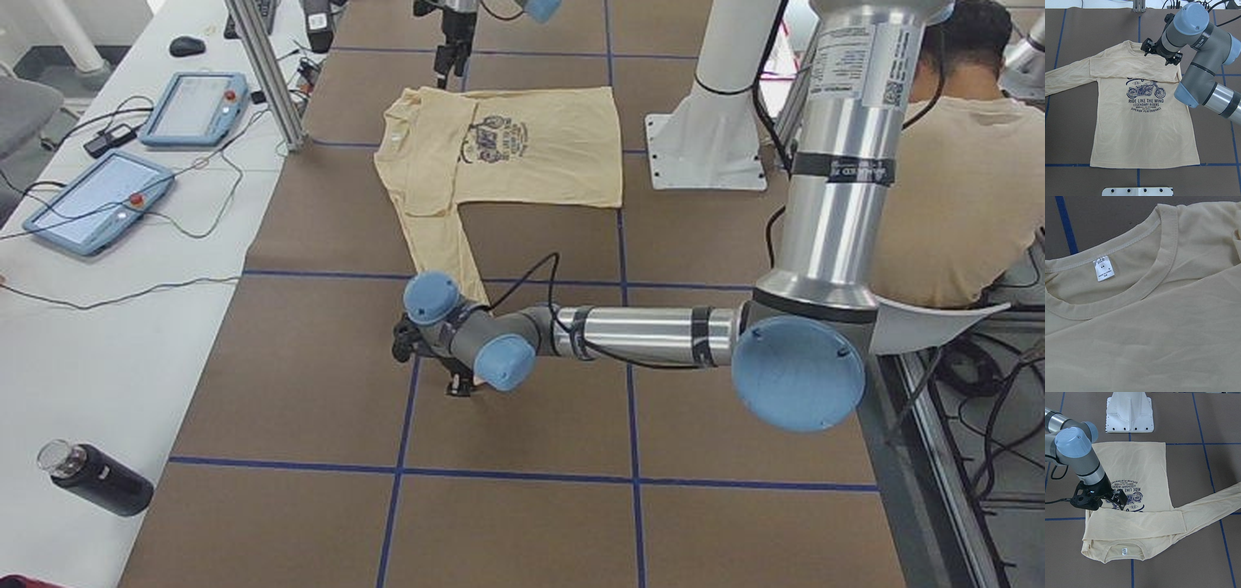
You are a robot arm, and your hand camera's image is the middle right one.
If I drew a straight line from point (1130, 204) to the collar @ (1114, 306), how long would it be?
11.7 cm
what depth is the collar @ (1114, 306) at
29.9 cm
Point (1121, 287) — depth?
30.0 cm
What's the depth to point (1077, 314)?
30.7 cm
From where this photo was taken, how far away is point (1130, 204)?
31.0 cm
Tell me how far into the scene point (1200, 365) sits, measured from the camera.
26.8 cm
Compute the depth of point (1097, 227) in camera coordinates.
31.7 cm
